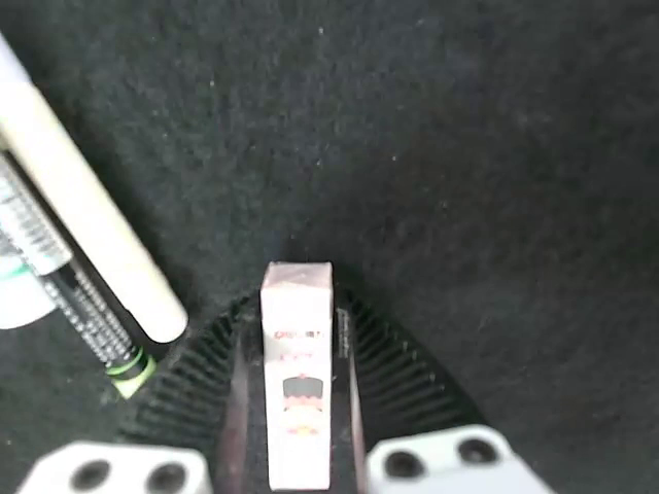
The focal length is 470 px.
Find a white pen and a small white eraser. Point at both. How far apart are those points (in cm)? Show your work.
White pen: at (37, 141), depth ≈ 10.8 cm
Small white eraser: at (296, 290), depth ≈ 11.2 cm
Difference across the image ≈ 6.9 cm
Depth difference = 11.2 − 10.8 = 0.4 cm
Total distance = √(difference across the image² + depth difference²) = √(6.9² + 0.4²) = 6.9 cm
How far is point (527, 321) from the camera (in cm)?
12.8
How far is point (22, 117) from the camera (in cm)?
10.5
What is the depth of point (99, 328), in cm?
12.9
